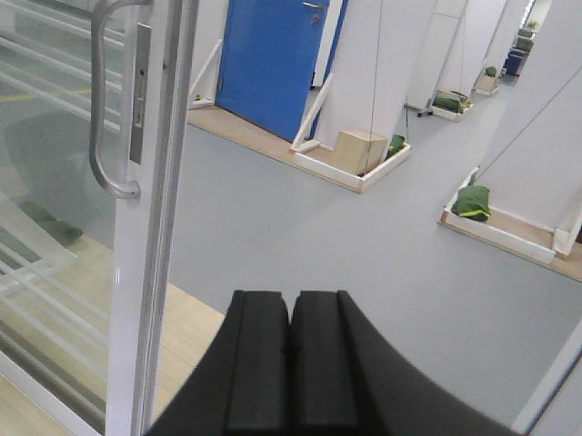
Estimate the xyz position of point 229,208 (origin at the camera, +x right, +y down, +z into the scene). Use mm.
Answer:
(-330, 41, 2382)

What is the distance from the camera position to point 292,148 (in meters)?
3.276

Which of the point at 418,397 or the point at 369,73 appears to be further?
the point at 369,73

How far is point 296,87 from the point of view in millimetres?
3361

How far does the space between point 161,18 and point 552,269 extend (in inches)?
100.24

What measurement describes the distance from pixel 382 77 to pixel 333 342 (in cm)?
326.5

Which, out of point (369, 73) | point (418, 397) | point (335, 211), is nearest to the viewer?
point (418, 397)

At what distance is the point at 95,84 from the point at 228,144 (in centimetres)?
264.1

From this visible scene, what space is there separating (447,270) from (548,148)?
47.33 inches

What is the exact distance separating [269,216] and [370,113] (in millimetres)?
1339

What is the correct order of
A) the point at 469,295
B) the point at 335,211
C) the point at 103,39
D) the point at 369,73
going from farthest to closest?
the point at 369,73, the point at 335,211, the point at 469,295, the point at 103,39

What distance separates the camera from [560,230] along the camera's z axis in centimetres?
291.7

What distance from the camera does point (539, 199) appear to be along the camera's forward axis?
9.664ft

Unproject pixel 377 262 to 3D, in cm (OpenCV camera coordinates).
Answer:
(41.4, 29.8, 219.2)

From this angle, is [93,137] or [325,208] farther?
[325,208]

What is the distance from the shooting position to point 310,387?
0.260 ft

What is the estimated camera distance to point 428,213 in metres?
2.857

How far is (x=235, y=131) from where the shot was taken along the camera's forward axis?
3.507m

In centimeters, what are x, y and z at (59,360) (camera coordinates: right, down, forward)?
(-56.8, 39.1, 111.3)

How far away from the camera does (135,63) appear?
642 mm

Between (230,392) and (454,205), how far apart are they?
2.872 metres

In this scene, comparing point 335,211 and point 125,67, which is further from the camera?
point 335,211

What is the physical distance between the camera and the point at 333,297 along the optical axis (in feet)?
0.360
